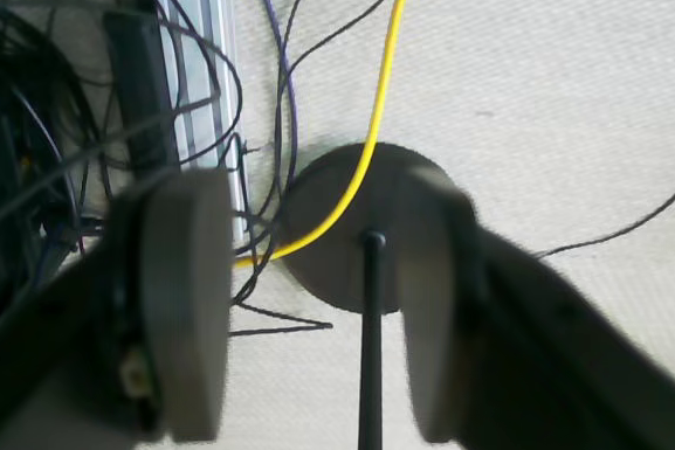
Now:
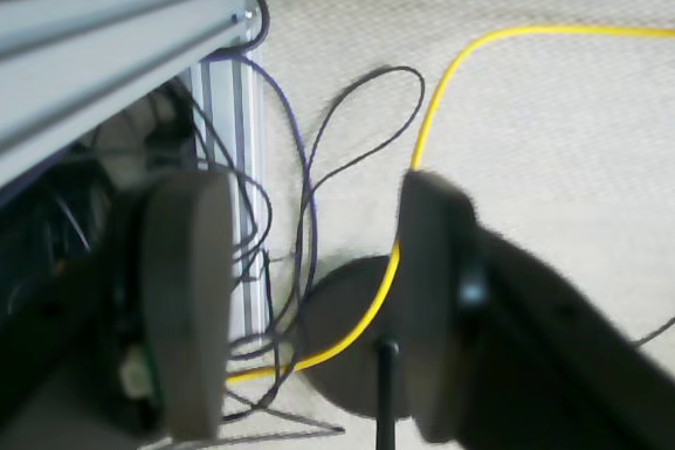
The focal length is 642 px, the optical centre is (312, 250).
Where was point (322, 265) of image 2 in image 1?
[303, 155]
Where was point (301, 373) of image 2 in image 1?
[281, 263]
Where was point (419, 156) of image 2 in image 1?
[396, 26]
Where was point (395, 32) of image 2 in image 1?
out of view
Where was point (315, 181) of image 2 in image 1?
[291, 62]
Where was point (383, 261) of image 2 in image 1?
[362, 145]
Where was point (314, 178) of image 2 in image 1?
[290, 58]
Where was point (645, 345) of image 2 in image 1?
[638, 232]
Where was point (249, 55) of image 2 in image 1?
out of view
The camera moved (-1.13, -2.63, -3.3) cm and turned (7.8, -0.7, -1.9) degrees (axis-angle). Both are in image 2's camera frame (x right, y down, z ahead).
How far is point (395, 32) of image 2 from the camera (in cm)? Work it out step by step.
Match in image 1: out of view, so can't triangulate
Depth by eye: about 63.0 cm
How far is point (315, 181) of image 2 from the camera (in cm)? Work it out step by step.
Match in image 1: (291, 62)
Lens distortion: small
With the camera's turn undone = (291, 62) rotated by (-7.8, 0.7, 1.9) degrees = (304, 153)
Parallax in y = 153 - 181 = -28 px
Pixels from centre = 153 - 250 = -97 px
Depth = (focal length * move down - pixels from centre * move ahead) / parallax = (642 * (-2.63) - (-97) * (-3.3)) / (-28) = (-1688.46 - 320.1) / (-28) = -2008.56 / (-28) = 71.7 cm
